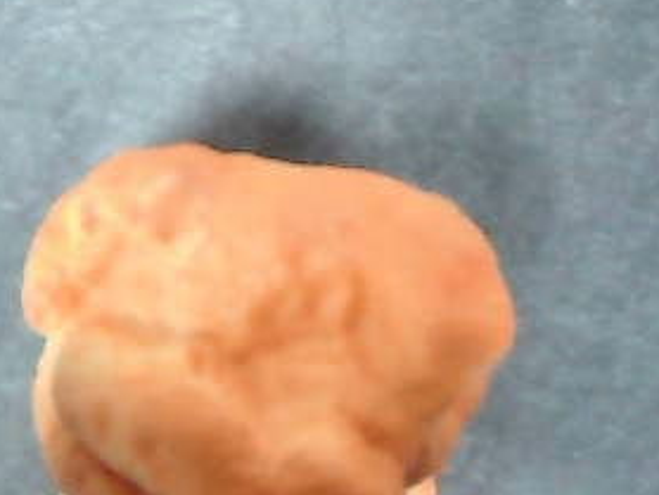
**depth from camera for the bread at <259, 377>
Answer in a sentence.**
In this image, the depth of the bread at <259, 377> is roughly 9.6 cm.

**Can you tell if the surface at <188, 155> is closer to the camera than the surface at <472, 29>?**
yes

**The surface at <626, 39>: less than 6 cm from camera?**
no

